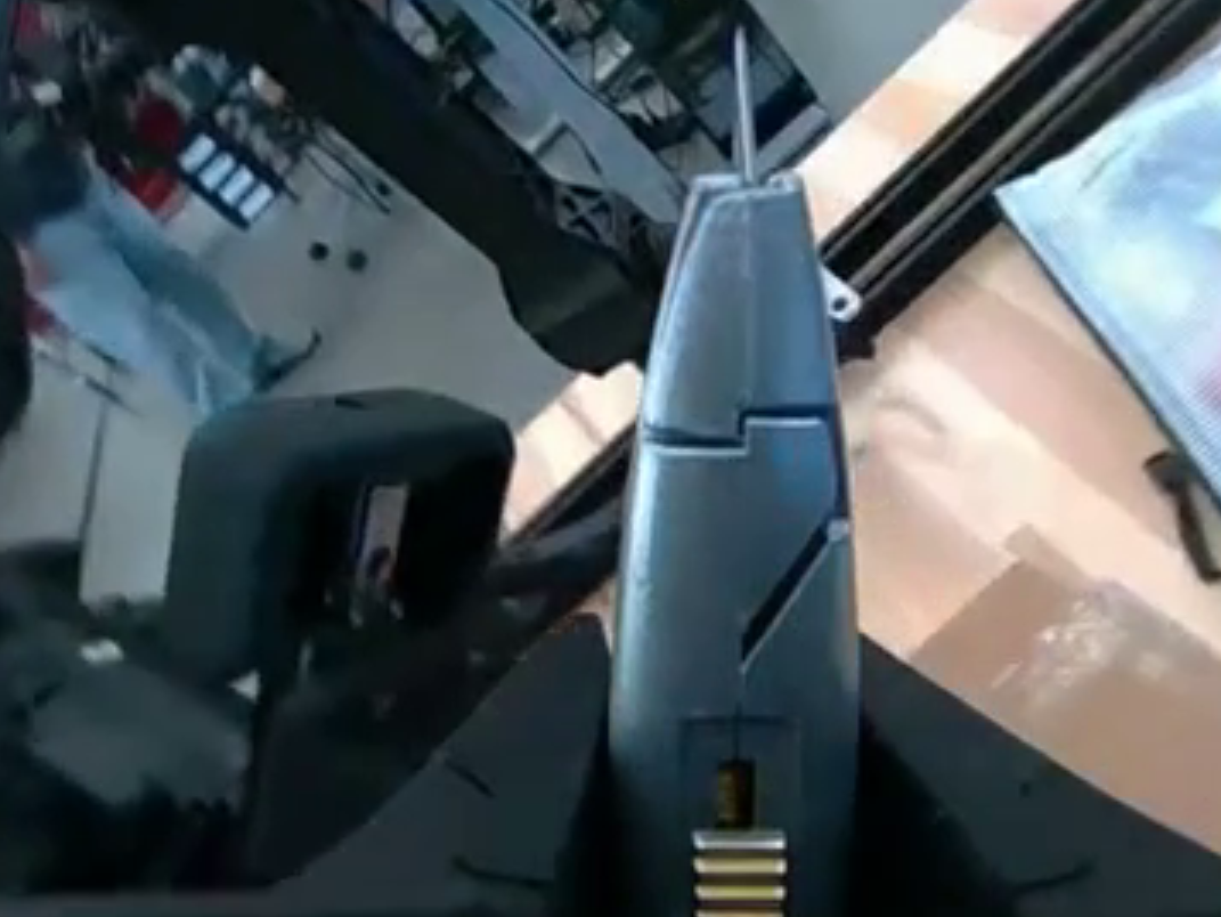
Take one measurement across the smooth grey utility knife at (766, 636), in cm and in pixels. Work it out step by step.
Physical span: about 1.7 cm
Endpoints: (617, 636), (856, 636)
Span in pixels = 856 - 617 = 239 px
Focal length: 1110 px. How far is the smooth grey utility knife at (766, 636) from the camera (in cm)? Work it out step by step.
Distance = focal length * physical span / span in pixels = 1110 * 1.7 / 239 = 7.9 cm
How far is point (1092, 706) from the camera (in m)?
0.311
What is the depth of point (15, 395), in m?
0.255
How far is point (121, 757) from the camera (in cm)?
18.6
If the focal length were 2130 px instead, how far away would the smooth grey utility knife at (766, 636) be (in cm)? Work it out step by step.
Distance = focal length * physical span / span in pixels = 2130 * 1.7 / 239 = 15.2 cm
